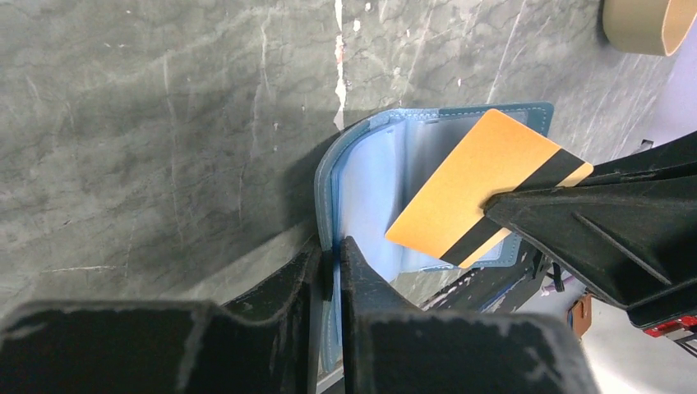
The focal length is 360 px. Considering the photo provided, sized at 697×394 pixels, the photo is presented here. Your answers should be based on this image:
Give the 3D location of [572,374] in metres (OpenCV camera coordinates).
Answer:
(0.019, 0.015, 0.030)

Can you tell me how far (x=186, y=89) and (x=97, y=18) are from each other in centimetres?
2.7

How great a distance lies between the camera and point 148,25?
9.9 cm

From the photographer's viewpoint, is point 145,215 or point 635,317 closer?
point 145,215

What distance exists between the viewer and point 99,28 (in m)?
0.092

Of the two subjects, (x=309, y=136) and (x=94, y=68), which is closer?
(x=94, y=68)

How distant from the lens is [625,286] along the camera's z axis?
163mm

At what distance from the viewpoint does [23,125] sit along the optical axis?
0.090 meters

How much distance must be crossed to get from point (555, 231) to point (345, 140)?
106 millimetres

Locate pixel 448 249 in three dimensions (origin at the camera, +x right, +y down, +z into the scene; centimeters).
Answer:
(5.3, 2.7, 18.6)

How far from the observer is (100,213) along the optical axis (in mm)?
109

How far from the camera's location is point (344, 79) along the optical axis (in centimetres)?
14.8

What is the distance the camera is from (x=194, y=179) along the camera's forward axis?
12.4cm

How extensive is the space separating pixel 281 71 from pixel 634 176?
151mm

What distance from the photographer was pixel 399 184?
0.561 ft

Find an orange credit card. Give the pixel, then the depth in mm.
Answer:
(464, 193), 163 mm

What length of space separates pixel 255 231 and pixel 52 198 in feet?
0.223

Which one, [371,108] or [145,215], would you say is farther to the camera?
[371,108]
